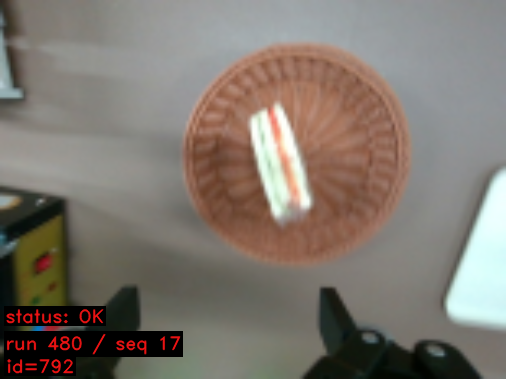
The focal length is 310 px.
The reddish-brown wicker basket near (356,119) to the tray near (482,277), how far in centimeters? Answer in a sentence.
A string stretched from the reddish-brown wicker basket near (356,119) to the tray near (482,277) would measure 33.5 centimetres.
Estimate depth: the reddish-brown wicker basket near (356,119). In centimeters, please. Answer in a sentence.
In this image, the depth of the reddish-brown wicker basket near (356,119) is roughly 41.5 centimetres.
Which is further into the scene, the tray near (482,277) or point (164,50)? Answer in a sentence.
Of the tray near (482,277) and point (164,50), the more remote from the camera is the tray near (482,277).
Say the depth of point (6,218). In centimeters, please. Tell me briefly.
The distance from the camera to point (6,218) is 40.3 centimetres.
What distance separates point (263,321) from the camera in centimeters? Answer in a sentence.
In this image, the depth of point (263,321) is roughly 54.5 centimetres.
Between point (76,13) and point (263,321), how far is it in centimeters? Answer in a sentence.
Taking depth into account, point (263,321) and point (76,13) are 55.1 centimetres apart.
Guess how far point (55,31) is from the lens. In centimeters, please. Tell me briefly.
Looking through the camera, point (55,31) is about 41.9 centimetres away.
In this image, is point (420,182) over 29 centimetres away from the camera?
yes
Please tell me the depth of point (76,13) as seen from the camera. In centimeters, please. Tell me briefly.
The camera depth at point (76,13) is 41.1 centimetres.
